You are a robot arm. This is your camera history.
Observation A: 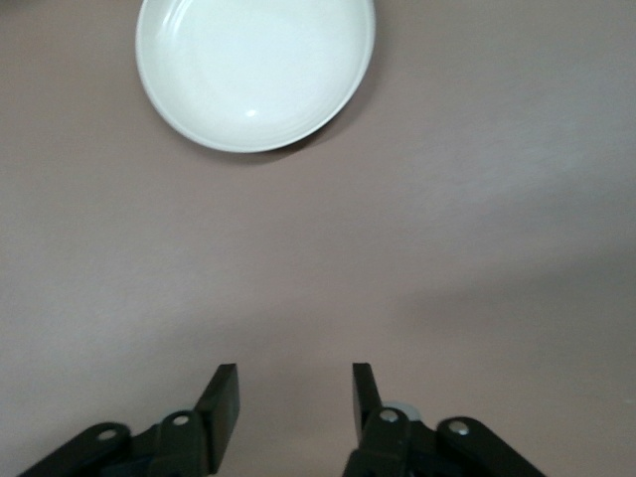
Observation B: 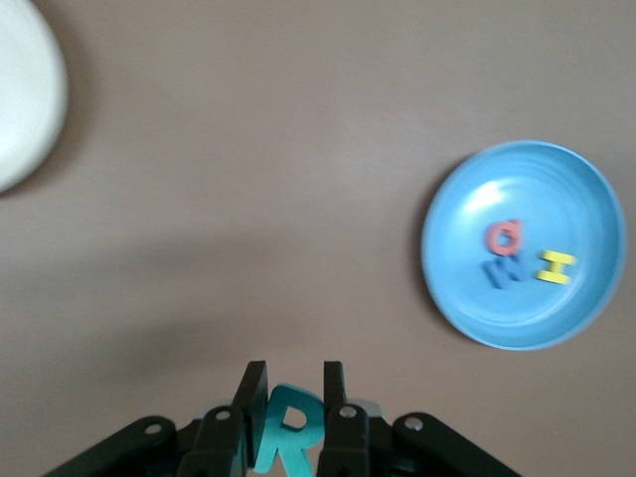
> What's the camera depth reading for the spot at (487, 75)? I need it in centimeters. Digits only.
36.9
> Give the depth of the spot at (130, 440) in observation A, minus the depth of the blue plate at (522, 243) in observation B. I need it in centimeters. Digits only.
-26.8
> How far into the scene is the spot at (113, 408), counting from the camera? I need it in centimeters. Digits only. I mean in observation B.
36.2
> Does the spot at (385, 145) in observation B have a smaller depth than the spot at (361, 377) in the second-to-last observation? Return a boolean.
False
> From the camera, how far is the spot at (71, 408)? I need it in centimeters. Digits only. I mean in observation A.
35.0
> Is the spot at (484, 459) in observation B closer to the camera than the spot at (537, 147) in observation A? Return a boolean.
True
